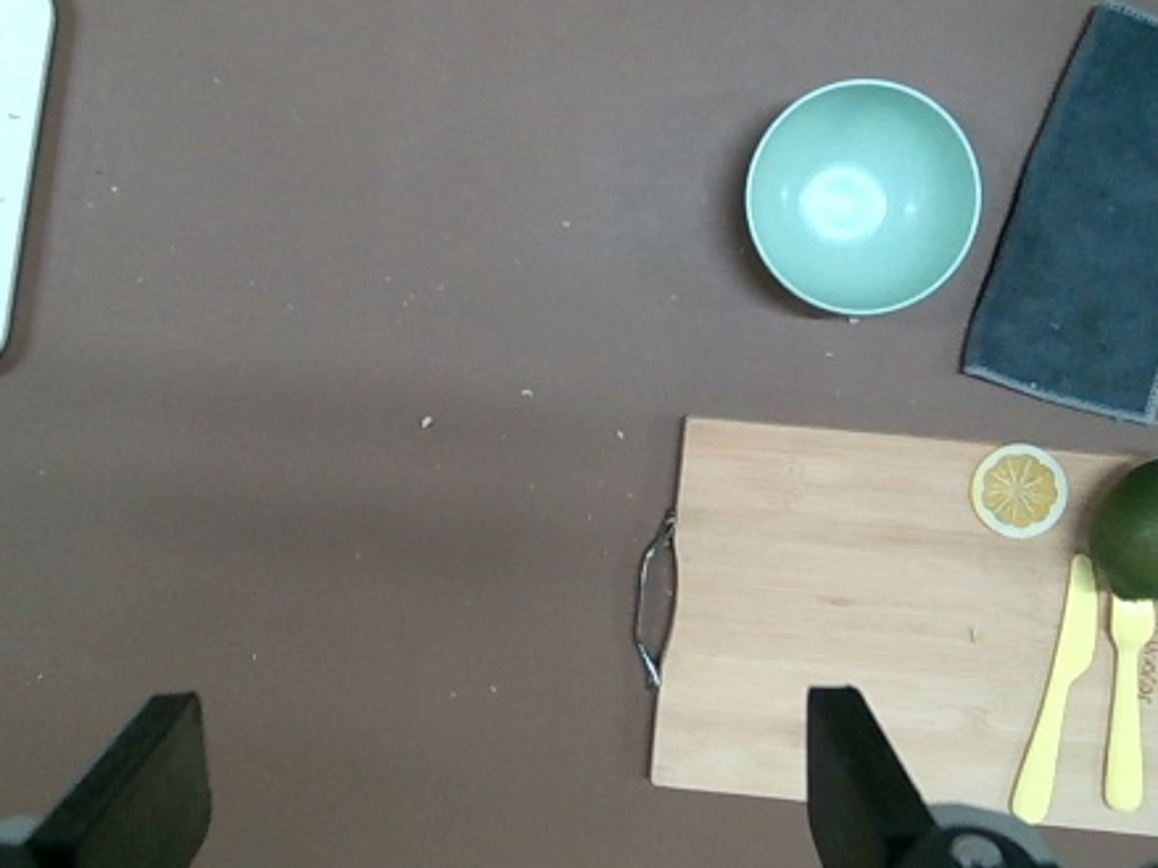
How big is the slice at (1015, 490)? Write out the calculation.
Physical size ~ 5.8 cm
Edges: (972, 490), (1066, 490)
Apparent size = 1066 - 972 = 94 px
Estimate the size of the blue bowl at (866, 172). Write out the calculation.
Physical size ~ 13.5 cm
Edges: (863, 80), (863, 315)
Apparent size = 315 - 80 = 235 px
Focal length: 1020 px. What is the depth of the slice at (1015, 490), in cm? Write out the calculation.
Distance from the camera = focal length * physical size / apparent size = 1020 * 5.8 / 94 = 62.9 cm
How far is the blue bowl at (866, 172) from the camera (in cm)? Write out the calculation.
Distance from the camera = focal length * physical size / apparent size = 1020 * 13.5 / 235 = 58.6 cm
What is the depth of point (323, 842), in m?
0.665
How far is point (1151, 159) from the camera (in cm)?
61.3
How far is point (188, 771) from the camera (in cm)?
14.3
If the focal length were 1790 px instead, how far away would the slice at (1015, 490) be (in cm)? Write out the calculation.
Distance from the camera = focal length * physical size / apparent size = 1790 * 5.8 / 94 = 110.4 cm
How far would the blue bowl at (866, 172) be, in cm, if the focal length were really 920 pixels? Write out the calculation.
Distance from the camera = focal length * physical size / apparent size = 920 * 13.5 / 235 = 52.9 cm
